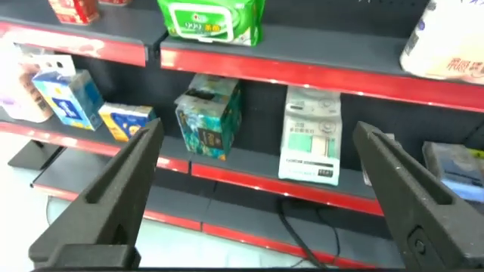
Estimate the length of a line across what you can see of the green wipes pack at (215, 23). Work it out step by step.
True span ≈ 18.1 cm
Edge pixels: (165, 23), (260, 23)
Apparent span = 260 - 165 = 95 px
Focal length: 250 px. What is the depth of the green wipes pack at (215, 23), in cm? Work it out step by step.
Depth = focal length · true span / apparent span = 250 · 18.1 / 95 = 47.6 cm
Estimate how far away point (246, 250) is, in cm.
104.7
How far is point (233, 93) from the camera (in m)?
0.709
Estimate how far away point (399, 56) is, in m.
0.462
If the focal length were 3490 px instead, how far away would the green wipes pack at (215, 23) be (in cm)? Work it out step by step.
Depth = focal length · true span / apparent span = 3490 · 18.1 / 95 = 664.9 cm
